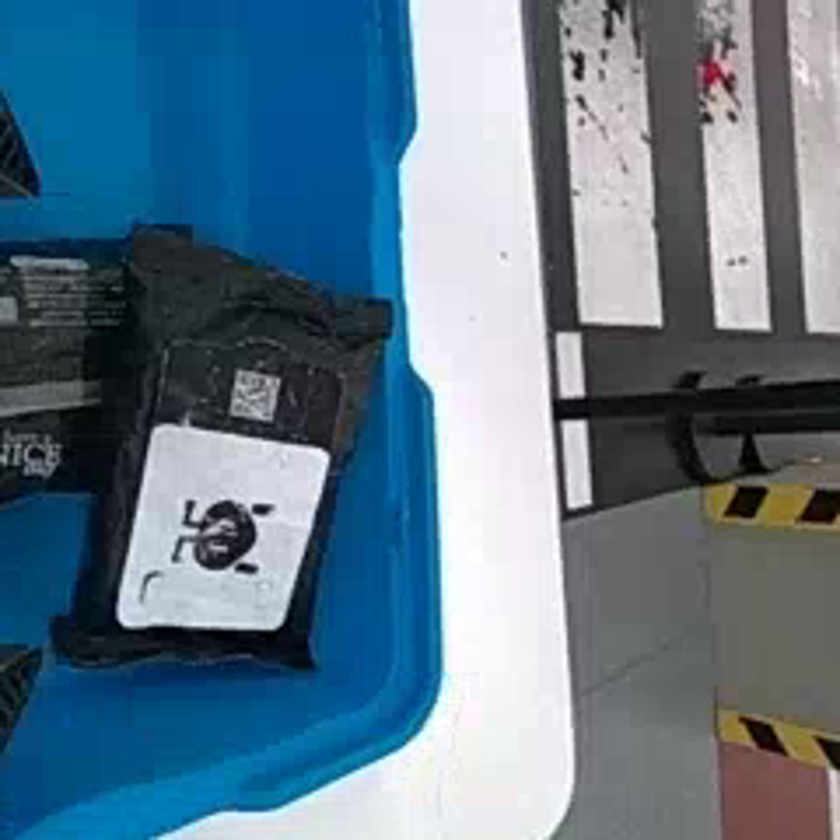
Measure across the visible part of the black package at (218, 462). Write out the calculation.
Real size ≈ 12.6 cm
Edge pixels: (172, 655), (265, 267)
Apparent size = √((265 - 172)² + (655 - 267)²) = 399 px
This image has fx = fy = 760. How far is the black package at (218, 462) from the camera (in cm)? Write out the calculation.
Distance = focal length × real size / apparent size = 760 × 12.6 / 399 = 24.0 cm
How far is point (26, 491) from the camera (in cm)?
21.6
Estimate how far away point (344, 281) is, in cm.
26.5
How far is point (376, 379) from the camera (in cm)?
25.5
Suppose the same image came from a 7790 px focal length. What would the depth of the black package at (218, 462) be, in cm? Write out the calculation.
Distance = focal length × real size / apparent size = 7790 × 12.6 / 399 = 246.0 cm
